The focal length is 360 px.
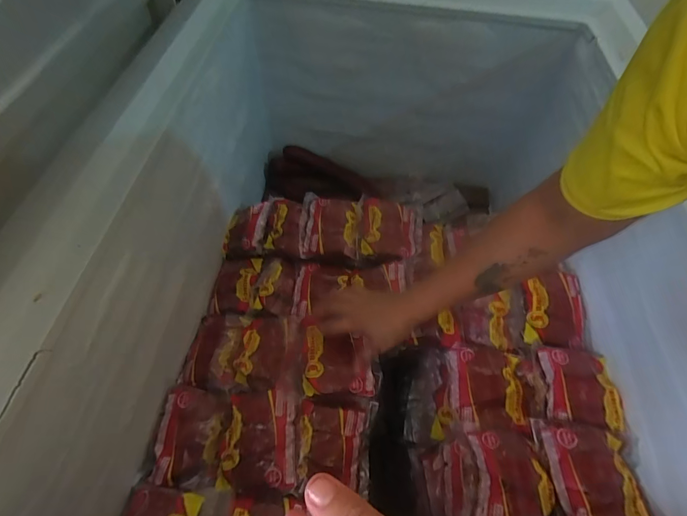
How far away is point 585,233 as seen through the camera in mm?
370

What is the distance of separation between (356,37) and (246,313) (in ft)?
1.85

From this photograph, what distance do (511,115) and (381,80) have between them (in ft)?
0.98

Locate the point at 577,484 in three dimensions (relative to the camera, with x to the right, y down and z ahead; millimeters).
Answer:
(267, 258, 409)

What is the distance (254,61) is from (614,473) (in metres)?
0.86

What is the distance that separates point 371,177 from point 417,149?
0.13 meters

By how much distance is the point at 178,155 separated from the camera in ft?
1.62

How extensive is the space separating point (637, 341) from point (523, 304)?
14.2cm

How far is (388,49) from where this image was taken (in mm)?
718

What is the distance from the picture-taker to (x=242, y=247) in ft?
2.17

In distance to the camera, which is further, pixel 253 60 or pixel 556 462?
pixel 253 60

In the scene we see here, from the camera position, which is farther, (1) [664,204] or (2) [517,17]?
(2) [517,17]

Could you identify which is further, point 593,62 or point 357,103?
point 357,103

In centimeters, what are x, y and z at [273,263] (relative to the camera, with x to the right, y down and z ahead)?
(-12.8, 1.0, 65.7)

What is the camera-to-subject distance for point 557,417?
18.23 inches

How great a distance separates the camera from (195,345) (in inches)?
22.63

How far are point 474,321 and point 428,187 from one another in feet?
1.58

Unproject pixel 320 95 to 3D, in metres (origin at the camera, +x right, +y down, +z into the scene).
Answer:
(-0.051, -0.358, 0.798)

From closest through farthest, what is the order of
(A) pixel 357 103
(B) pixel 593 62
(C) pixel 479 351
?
1. (C) pixel 479 351
2. (B) pixel 593 62
3. (A) pixel 357 103

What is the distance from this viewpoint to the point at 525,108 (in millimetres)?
786

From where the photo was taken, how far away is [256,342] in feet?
1.80

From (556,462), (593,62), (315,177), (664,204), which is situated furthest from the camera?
(315,177)

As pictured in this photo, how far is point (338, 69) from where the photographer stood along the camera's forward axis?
761 mm
